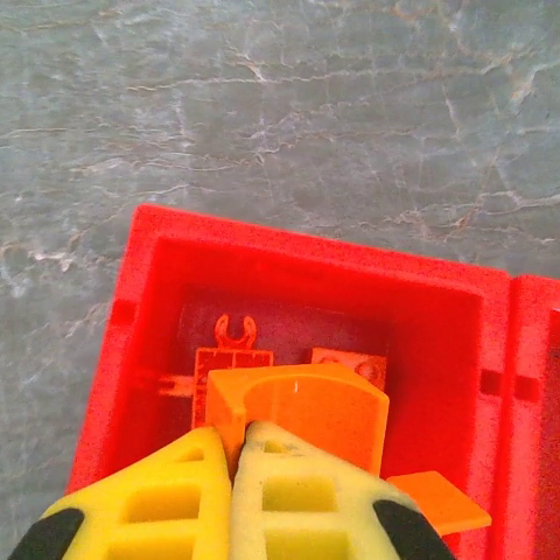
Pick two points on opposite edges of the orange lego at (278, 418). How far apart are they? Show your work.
True size ~ 3.9 cm
Opposite edges: (206, 418), (386, 420)
Apparent size = sqrt((386 - 206)**2 + (420 - 418)**2) = 180 px
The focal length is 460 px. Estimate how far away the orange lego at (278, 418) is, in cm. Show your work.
Distance from the camera = focal length * true size / apparent size = 460 * 3.9 / 180 = 10.0 cm
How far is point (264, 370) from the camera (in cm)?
9.8
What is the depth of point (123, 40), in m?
0.242
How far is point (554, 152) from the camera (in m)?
0.232
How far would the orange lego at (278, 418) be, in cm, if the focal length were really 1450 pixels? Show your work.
Distance from the camera = focal length * true size / apparent size = 1450 * 3.9 / 180 = 31.4 cm
